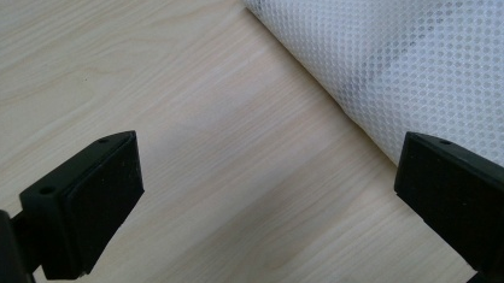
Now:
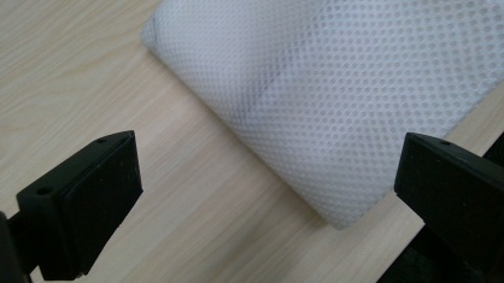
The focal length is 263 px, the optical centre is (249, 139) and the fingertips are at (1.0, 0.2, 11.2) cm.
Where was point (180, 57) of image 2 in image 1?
[289, 18]
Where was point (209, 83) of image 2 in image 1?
[321, 48]
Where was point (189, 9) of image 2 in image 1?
out of view
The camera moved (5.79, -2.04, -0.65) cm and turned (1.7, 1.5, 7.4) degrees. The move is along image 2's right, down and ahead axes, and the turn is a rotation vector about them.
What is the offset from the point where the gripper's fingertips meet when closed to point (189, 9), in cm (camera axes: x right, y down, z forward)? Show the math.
In image 1: out of view, so can't triangulate
Depth by eye ≈ 19.1 cm
Right of the camera ≈ -4.4 cm
Down from the camera ≈ -9.6 cm
Offset = (right, down, depth) - fingertips = (-4.4, -9.6, 19.1) - (1.0, 0.2, 11.2) = (-5.4, -9.8, 7.9) cm
Is that point where the fingertips would close? no
